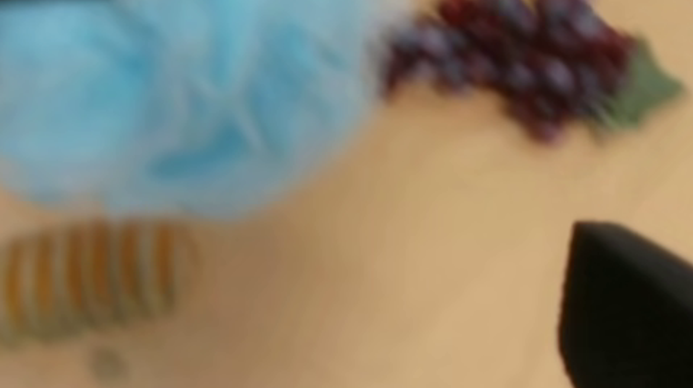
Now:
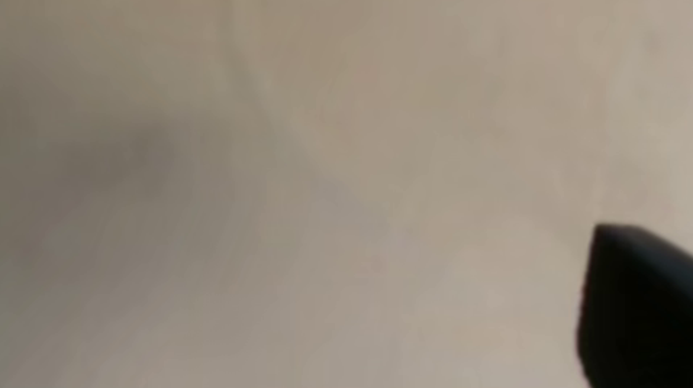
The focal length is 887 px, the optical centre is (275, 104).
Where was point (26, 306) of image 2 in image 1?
out of view
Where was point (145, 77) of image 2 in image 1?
out of view
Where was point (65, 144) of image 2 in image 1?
out of view
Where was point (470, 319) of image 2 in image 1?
out of view
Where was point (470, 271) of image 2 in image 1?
out of view
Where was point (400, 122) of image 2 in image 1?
out of view
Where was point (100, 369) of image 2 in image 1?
out of view
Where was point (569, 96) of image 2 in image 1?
out of view
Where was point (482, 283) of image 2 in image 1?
out of view
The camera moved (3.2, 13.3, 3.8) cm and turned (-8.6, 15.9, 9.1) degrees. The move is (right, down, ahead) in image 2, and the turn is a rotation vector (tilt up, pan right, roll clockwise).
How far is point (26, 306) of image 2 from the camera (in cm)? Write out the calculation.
In image 1: out of view, so can't triangulate
Depth ≈ 39.5 cm
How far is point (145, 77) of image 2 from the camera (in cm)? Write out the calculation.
In image 1: out of view, so can't triangulate
Depth ≈ 43.6 cm
